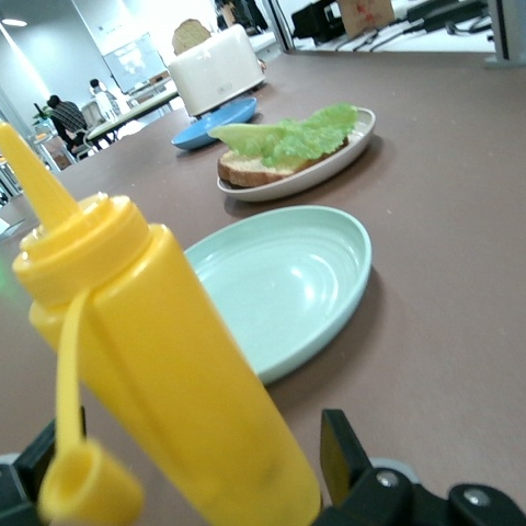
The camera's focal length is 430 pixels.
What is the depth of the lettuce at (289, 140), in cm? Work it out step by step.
True size ≈ 14.0 cm
Endpoints: (235, 151), (352, 129)
Size in the image = √((352 − 235)² + (151 − 129)²) = 119 px
Depth = focal length × true size ÷ size in the image = 430 × 14.0 ÷ 119 = 50.6 cm
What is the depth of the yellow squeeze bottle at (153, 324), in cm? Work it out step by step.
True size ≈ 4.2 cm
Endpoints: (86, 384), (200, 284)
Size in the image = √((200 − 86)² + (384 − 284)²) = 152 px
Depth = focal length × true size ÷ size in the image = 430 × 4.2 ÷ 152 = 11.9 cm
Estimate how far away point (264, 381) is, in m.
0.221
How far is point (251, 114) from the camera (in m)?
0.842
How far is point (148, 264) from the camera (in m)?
0.109
